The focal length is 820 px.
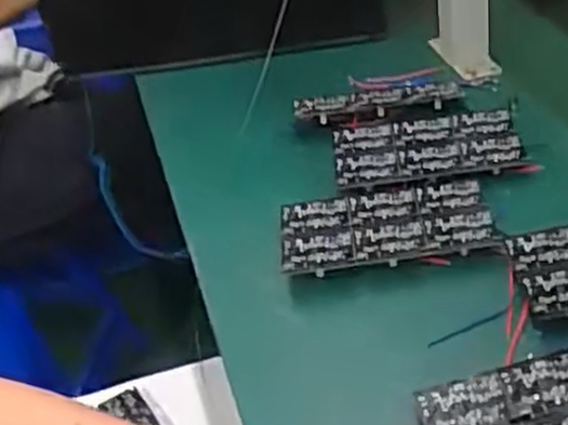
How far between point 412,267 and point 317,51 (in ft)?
1.222

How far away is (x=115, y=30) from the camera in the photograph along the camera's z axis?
0.981 meters

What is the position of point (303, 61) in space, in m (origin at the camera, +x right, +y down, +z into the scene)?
(0.023, -0.155, 0.879)

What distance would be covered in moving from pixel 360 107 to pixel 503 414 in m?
0.366

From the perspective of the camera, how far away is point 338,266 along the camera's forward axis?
567mm

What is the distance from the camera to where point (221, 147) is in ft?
2.979

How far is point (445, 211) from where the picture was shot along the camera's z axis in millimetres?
595

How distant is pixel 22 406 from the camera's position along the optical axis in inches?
16.82

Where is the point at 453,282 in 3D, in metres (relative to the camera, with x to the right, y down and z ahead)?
(0.119, 0.049, 0.562)

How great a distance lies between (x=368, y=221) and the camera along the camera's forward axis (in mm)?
604

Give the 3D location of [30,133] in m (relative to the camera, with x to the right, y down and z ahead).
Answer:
(-0.315, -0.095, 1.125)

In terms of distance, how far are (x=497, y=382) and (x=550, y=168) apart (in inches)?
9.32

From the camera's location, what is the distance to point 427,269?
0.571 m

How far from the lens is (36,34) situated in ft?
4.046

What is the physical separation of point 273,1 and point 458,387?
52.8 cm

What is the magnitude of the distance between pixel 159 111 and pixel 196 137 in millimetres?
47

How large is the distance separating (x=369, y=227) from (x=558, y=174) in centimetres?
16.1

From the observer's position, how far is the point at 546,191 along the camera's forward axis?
0.613 meters
